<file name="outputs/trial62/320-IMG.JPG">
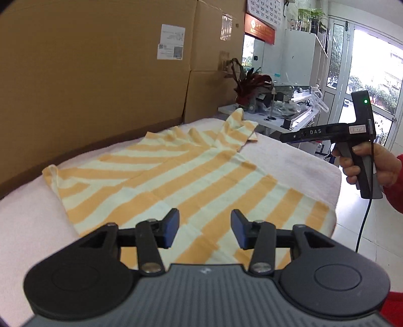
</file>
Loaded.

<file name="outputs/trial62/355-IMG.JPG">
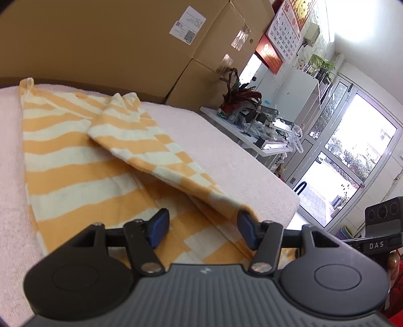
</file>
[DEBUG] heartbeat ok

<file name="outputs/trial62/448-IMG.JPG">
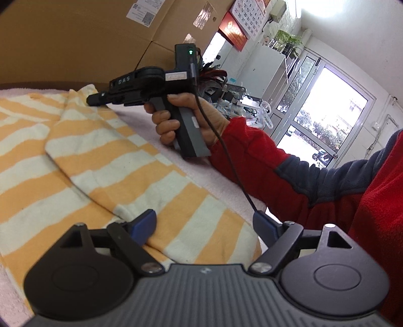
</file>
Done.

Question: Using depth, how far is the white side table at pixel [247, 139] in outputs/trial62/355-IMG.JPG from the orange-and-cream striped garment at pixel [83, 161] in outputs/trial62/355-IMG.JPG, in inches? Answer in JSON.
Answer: {"estimate_in": 19.9}

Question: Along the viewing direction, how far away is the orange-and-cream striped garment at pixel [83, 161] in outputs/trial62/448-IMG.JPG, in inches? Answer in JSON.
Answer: {"estimate_in": 6.1}

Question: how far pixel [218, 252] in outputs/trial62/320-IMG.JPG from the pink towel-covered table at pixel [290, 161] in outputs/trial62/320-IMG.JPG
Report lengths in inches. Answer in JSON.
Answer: {"estimate_in": 10.7}

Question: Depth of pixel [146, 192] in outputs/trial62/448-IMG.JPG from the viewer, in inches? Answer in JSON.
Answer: {"estimate_in": 6.8}

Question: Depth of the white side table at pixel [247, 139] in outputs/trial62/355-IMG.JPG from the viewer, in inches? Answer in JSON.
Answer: {"estimate_in": 23.1}

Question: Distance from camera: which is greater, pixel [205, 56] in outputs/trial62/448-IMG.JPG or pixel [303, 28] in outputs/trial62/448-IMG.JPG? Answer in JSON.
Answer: {"estimate": "pixel [303, 28] in outputs/trial62/448-IMG.JPG"}

